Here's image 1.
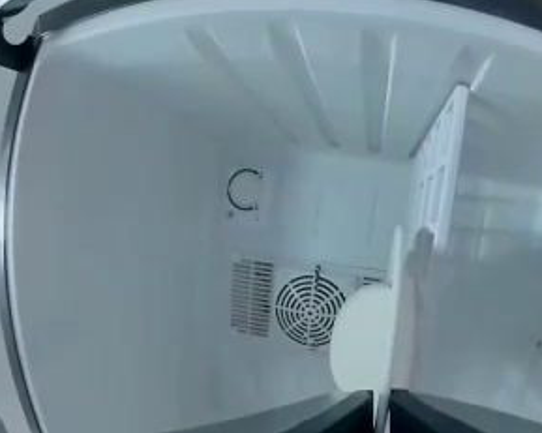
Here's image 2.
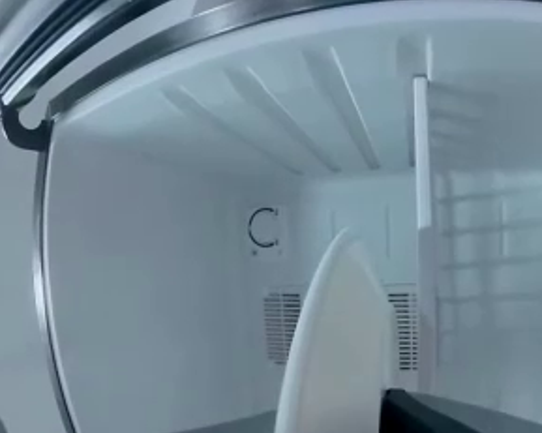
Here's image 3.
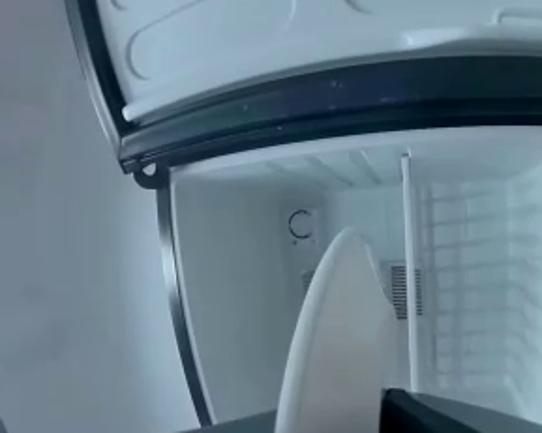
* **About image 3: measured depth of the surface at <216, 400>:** 31.3 cm
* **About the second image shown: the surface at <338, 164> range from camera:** 26.1 cm
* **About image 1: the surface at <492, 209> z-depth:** 23.4 cm
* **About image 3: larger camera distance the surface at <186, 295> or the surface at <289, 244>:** the surface at <289, 244>
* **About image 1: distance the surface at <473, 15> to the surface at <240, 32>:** 9.5 cm
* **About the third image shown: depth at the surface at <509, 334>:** 30.2 cm
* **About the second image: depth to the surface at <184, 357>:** 27.0 cm
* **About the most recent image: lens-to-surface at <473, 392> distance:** 31.7 cm
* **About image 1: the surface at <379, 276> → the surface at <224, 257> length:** 17.6 cm
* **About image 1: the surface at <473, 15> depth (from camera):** 7.6 cm
